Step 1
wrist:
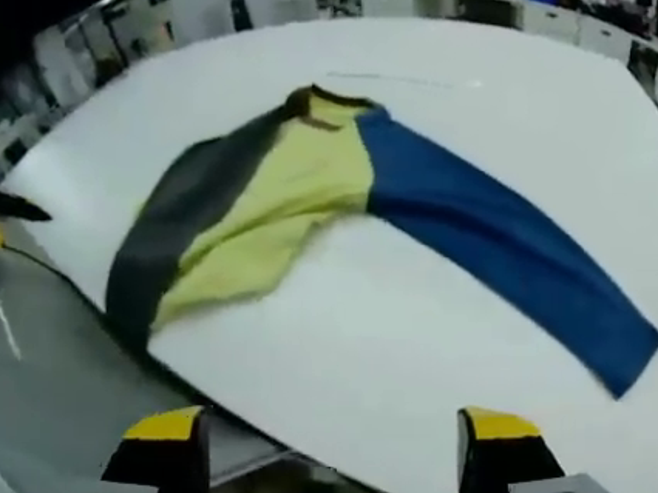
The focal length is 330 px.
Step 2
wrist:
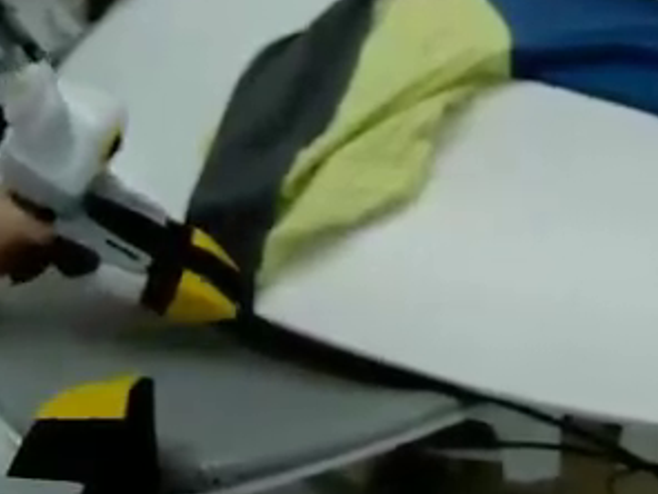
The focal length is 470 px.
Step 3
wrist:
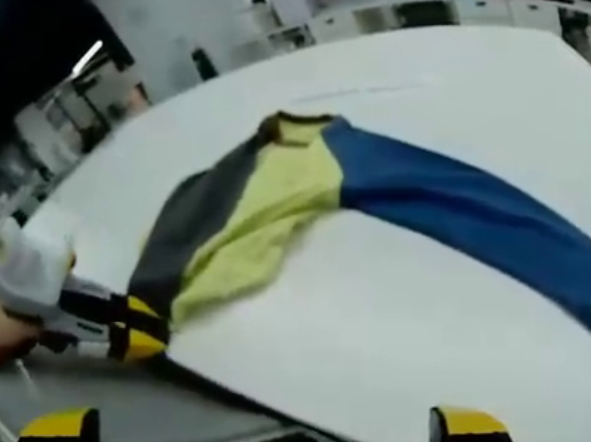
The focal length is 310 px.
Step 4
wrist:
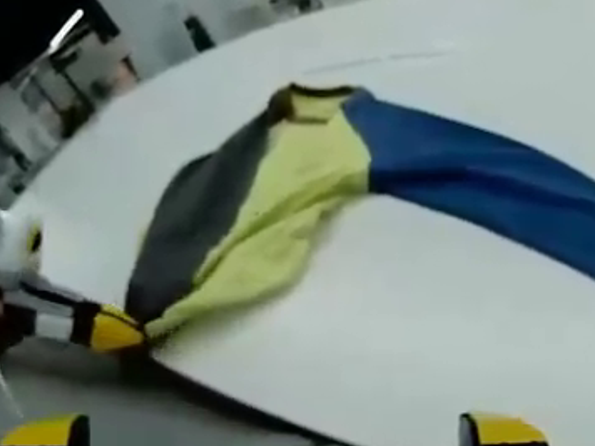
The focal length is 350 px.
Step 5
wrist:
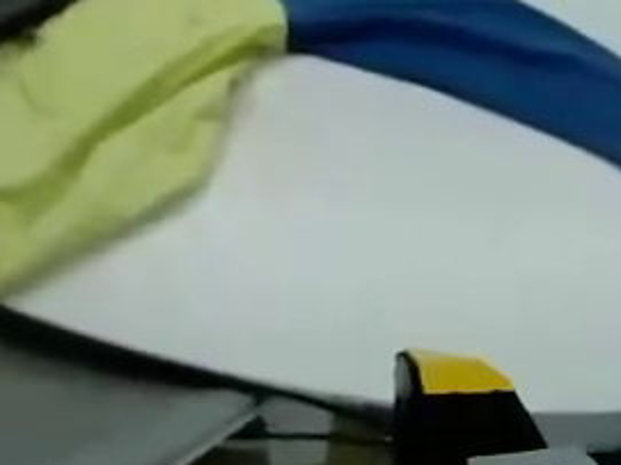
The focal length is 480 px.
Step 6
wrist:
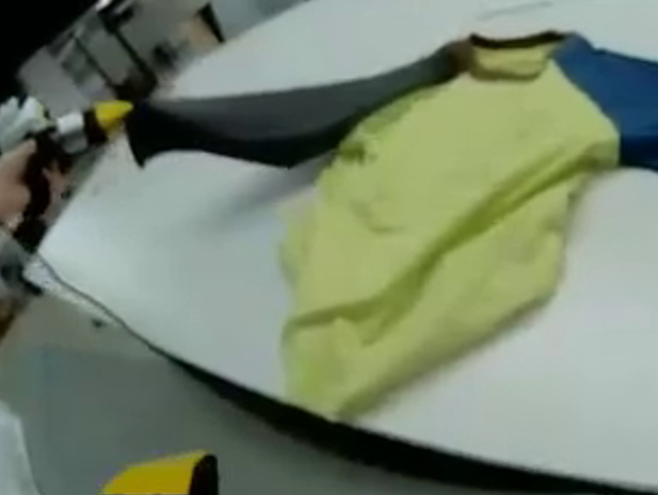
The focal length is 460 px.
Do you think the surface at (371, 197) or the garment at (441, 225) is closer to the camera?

The garment at (441, 225)

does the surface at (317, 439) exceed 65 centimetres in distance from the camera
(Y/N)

N

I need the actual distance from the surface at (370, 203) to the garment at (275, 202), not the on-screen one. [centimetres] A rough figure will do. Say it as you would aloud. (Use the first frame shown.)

Nine centimetres

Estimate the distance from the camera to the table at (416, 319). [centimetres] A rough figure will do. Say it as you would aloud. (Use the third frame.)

Twenty-two centimetres

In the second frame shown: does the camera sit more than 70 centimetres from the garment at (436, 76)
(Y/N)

N

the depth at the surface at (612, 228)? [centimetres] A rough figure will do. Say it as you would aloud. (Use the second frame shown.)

Twenty-two centimetres

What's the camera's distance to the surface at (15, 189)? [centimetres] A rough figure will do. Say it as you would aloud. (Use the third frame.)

Three hundred ninety-three centimetres

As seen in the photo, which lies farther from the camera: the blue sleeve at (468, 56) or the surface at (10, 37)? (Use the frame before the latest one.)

The surface at (10, 37)

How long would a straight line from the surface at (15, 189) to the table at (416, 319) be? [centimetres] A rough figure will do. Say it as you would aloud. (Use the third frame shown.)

Six hundred twenty-three centimetres

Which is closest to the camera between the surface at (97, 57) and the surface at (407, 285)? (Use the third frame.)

The surface at (407, 285)

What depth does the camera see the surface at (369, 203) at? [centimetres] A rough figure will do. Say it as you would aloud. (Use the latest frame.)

Forty centimetres

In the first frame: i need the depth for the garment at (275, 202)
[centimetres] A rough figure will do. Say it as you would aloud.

Thirty-three centimetres

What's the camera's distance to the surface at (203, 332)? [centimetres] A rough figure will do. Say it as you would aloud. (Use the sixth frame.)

Forty-six centimetres

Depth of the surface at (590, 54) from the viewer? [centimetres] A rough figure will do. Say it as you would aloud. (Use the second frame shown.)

Twenty-seven centimetres

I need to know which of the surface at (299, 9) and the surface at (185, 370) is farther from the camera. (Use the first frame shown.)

The surface at (299, 9)

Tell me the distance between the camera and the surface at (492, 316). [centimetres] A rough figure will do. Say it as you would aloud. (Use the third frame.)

Twenty centimetres

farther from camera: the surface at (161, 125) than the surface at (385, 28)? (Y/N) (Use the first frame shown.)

N

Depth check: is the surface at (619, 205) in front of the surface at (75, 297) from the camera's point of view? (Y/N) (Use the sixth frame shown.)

Y

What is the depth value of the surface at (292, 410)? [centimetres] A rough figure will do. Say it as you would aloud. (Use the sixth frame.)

Thirty-seven centimetres

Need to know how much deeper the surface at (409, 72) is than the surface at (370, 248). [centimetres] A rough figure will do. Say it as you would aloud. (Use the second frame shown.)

Six centimetres

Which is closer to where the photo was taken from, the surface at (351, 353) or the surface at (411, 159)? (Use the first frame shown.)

The surface at (351, 353)

